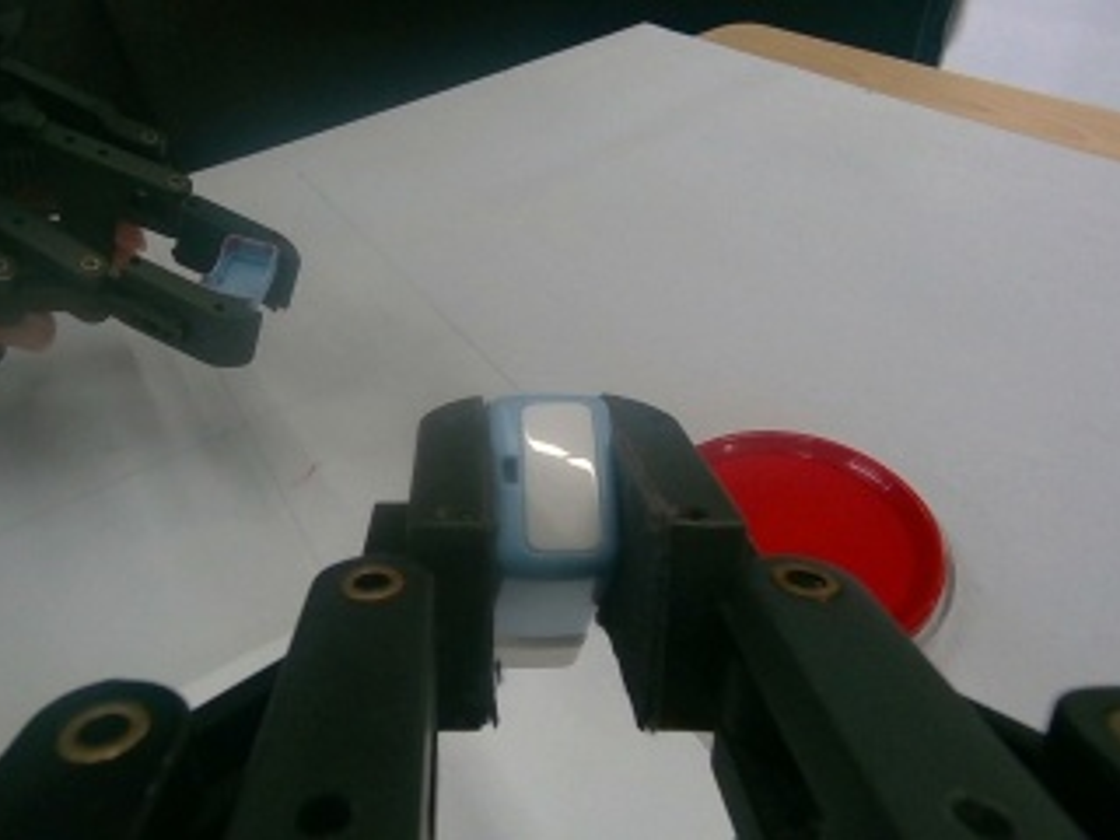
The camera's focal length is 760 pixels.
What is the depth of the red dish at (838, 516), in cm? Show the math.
Actual size ≈ 7.0 cm
Edges: (704, 442), (945, 577)
Size in the image = sqrt((945 - 704)^2 + (577 - 442)^2) = 276 px
Depth = focal length * actual size / size in the image = 760 * 7.0 / 276 = 19.3 cm
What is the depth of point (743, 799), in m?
0.07
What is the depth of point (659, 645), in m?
0.08
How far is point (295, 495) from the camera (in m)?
0.26
